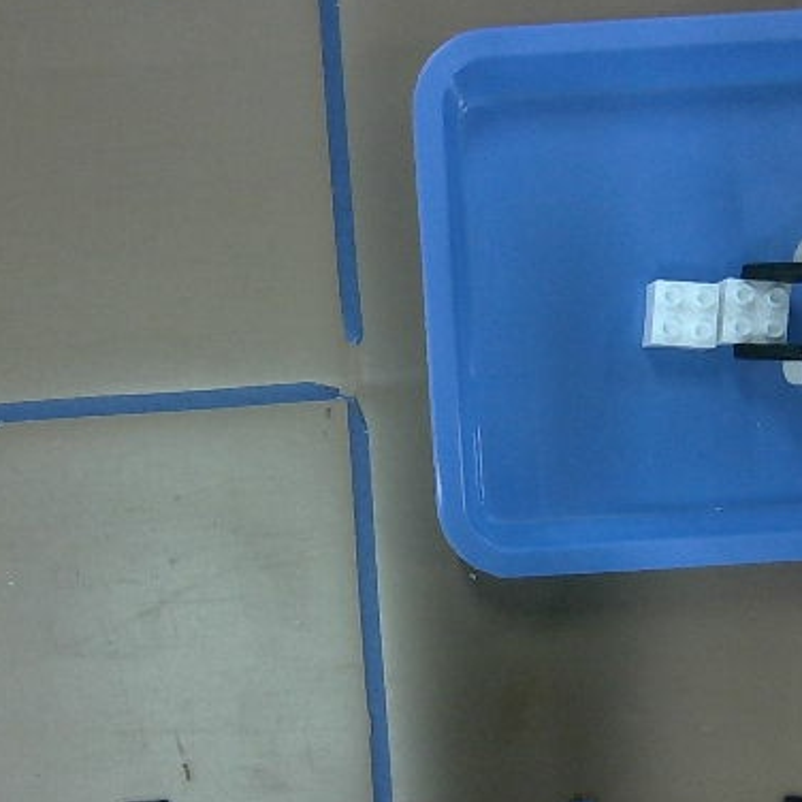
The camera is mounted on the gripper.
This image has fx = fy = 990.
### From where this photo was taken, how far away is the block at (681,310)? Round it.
I'd say 49 centimetres.

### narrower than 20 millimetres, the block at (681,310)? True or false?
false

